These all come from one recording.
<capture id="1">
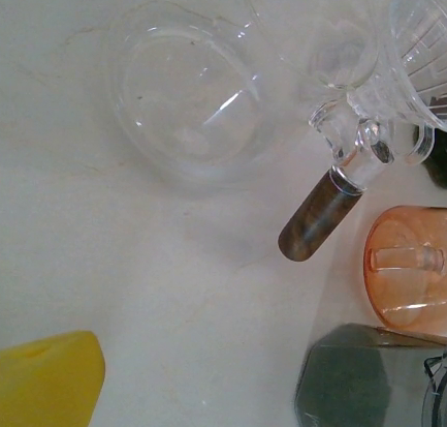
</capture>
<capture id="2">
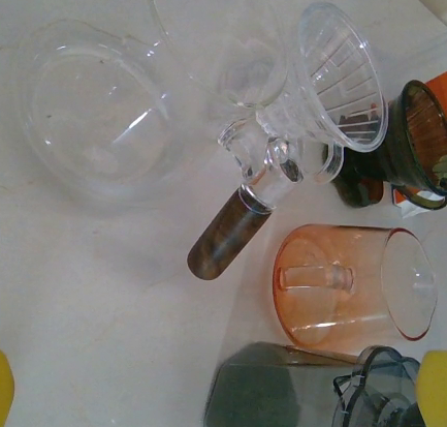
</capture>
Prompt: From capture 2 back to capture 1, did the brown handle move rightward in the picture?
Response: yes

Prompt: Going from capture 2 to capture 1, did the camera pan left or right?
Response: left

